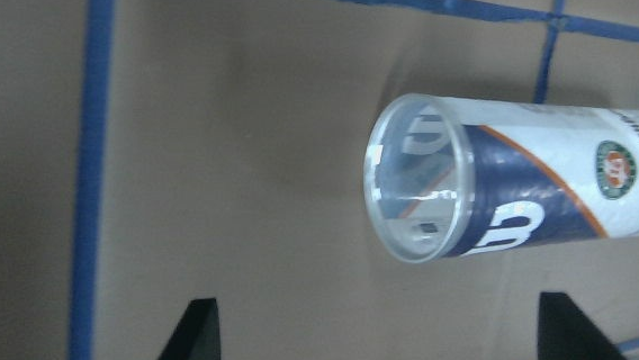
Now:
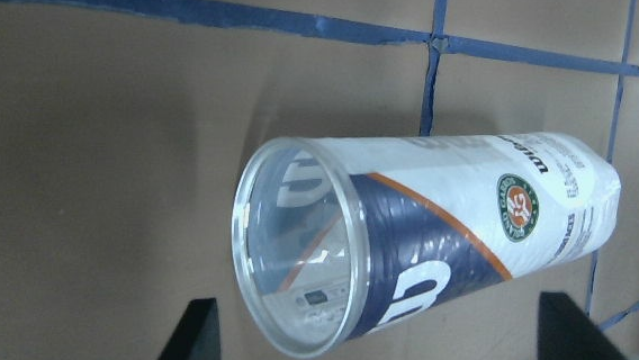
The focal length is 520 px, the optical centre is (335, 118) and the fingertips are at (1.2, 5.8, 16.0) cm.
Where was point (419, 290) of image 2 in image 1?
[514, 224]
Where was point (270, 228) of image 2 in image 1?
[396, 168]
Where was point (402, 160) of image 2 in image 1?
[510, 118]
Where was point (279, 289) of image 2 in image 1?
[399, 216]
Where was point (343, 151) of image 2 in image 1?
[460, 107]
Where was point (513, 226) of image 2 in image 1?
[608, 185]
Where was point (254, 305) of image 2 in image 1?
[378, 224]
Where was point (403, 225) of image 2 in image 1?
[504, 168]
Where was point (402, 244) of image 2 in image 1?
[502, 184]
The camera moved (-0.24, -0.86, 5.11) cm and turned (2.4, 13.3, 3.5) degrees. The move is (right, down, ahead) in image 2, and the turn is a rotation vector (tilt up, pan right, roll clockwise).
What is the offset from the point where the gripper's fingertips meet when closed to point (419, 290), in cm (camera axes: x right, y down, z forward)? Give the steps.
Match in image 1: (514, 224)
Lens distortion: small
With the camera's turn undone = (514, 224) rotated by (-2.4, -13.3, -3.5) degrees = (394, 234)
Parallax in y = 234 - 290 = -56 px
Pixels from centre = 234 - 118 = 116 px
Depth = (focal length × move down - pixels from centre × move ahead) / parallax = (520 × (-0.86) - 116 × 5.11) / (-56) = (-447.2 - 592.76) / (-56) = -1039.96 / (-56) = 18.6 cm
Right of the camera = (x - centre x) × depth / focal length = (419 - 335) × 18.6 / 520 = 3.0 cm
Down from the camera = (y - centre y) × depth / focal length = (290 - 118) × 18.6 / 520 = 6.2 cm
From the fingertips = (right, down, depth) - fingertips = (3.0, 6.2, 18.6) - (1.2, 5.8, 16.0) = (1.8, 0.4, 2.6) cm
Between the fingers? no
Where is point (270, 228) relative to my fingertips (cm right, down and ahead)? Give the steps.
Match in image 1: (396, 168)
Lens distortion: small
With the camera's turn undone = (396, 168) rotated by (-2.4, -13.3, -3.5) degrees = (278, 190)
Parallax in y = 190 - 228 = -38 px
Pixels from centre = 190 - 118 = 72 px
Depth = (focal length × move down - pixels from centre × move ahead) / parallax = (520 × (-0.86) - 72 × 5.11) / (-38) = (-447.2 - 367.92) / (-38) = -815.12 / (-38) = 21.5 cm
Right of the camera = (x - centre x) × depth / focal length = (270 - 335) × 21.5 / 520 = -2.7 cm
Down from the camera = (y - centre y) × depth / focal length = (228 - 118) × 21.5 / 520 = 4.5 cm
From the fingertips = (right, down, depth) - fingertips = (-2.7, 4.5, 21.5) - (1.2, 5.8, 16.0) = (-3.9, -1.3, 5.5) cm
Between the fingers? no
